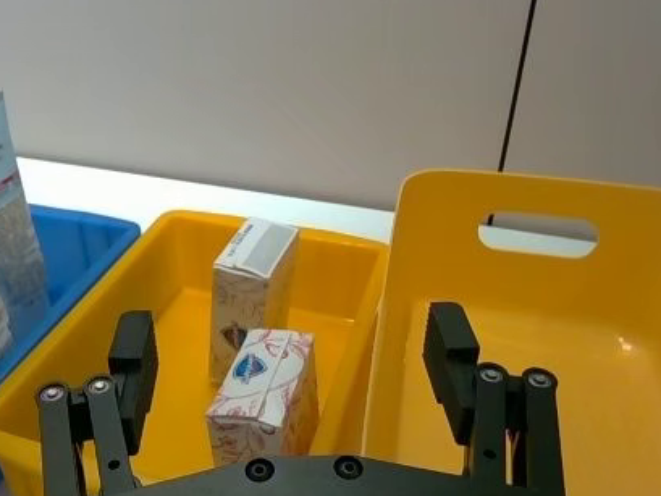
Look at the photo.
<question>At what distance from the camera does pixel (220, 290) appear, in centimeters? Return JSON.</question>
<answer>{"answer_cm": 35.4}</answer>
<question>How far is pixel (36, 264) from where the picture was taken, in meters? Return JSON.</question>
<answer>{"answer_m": 0.401}</answer>
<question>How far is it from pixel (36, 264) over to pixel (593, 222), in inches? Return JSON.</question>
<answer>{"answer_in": 14.3}</answer>
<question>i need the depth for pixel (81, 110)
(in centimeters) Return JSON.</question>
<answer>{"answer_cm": 63.8}</answer>
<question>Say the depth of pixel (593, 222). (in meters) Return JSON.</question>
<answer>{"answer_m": 0.426}</answer>
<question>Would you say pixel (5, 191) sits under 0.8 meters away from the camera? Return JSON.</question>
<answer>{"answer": true}</answer>
